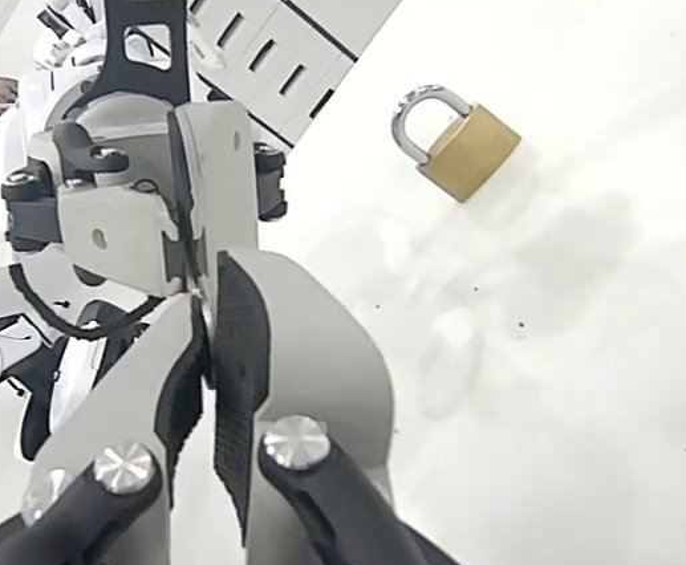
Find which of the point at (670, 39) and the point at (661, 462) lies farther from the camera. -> the point at (670, 39)
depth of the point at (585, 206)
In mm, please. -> 298 mm
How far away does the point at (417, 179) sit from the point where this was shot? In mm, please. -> 412 mm
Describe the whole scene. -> A brass-coloured padlock lies on a white surface to the right of a robot gripper with grey and black jaws. Another white and black mechanism is at the upper left. Behind it is a white panel or unit with a row of dark slots.
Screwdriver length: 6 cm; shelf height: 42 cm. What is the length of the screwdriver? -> 6 cm
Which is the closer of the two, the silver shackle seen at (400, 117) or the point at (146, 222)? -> the point at (146, 222)
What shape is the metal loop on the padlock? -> U-shaped
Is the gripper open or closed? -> Nearly closed
